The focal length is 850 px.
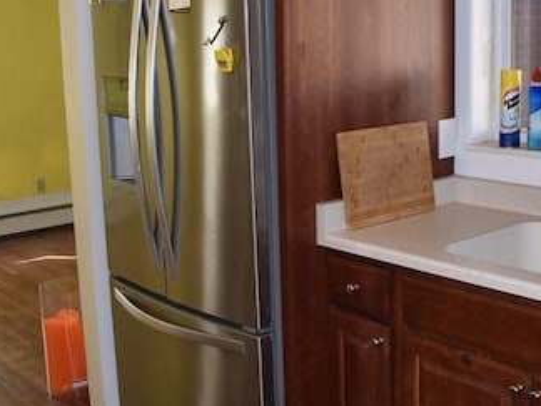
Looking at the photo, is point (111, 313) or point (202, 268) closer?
point (202, 268)

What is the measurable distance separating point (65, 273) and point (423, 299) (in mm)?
3664

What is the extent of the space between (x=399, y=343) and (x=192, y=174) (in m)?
0.78

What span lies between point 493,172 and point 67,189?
4626mm

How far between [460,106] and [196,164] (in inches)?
36.2

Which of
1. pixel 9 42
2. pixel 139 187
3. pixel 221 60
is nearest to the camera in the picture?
pixel 221 60

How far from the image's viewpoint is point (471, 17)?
2.72 meters

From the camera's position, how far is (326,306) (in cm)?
250

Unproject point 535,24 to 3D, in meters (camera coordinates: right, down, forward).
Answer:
(0.92, -0.63, 2.87)

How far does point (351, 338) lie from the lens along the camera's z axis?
96.5 inches

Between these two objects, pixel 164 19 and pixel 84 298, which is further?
pixel 84 298

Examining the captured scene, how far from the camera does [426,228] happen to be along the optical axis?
2.44 m

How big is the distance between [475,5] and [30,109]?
4.47 metres

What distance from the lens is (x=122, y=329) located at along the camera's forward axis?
10.0 feet

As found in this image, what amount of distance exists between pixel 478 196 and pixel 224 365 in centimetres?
97

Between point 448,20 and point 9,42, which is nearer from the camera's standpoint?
point 448,20

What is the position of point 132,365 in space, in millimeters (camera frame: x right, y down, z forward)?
(-474, 563, 3030)

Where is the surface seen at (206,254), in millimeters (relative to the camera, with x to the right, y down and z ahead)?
(-187, 152, 2538)

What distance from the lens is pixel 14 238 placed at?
6426 mm

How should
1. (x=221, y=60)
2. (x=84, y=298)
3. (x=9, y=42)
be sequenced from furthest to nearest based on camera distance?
(x=9, y=42), (x=84, y=298), (x=221, y=60)

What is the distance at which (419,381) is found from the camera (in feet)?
7.37

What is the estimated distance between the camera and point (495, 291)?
6.54 ft

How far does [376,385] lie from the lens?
239 cm
